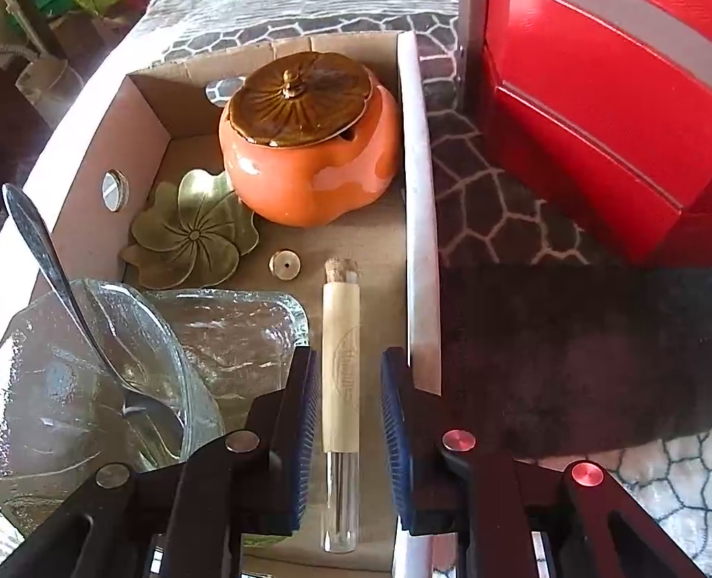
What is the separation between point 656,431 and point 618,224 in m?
0.10

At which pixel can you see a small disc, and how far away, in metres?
(284, 264), 0.210 metres

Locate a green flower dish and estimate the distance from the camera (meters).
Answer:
(191, 239), 0.226 meters

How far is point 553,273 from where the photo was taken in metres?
0.20

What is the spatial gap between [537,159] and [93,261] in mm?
240

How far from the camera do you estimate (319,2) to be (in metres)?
0.32

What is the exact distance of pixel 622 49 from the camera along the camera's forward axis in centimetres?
11.4

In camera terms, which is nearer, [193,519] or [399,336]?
[193,519]

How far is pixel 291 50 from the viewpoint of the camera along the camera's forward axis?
0.20 metres

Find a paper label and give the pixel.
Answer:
(340, 382)

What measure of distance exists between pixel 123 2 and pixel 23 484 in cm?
130.8

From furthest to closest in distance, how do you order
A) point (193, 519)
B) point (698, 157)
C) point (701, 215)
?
1. point (701, 215)
2. point (698, 157)
3. point (193, 519)

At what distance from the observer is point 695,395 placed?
0.16 metres

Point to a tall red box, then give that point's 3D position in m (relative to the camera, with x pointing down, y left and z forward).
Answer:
[656,39], at (-0.082, -0.105, 0.099)

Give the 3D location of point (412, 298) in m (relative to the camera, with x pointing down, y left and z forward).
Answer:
(0.003, -0.018, 0.131)

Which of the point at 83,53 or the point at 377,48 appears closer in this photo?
the point at 377,48

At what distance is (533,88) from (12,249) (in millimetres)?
365

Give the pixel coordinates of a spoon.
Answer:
(156, 417)

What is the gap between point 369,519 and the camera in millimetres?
161

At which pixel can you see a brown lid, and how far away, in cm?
(301,110), 16.8 cm

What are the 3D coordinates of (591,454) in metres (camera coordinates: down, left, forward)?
(0.076, -0.106, 0.160)

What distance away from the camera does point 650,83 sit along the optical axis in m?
0.11

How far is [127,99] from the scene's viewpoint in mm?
211
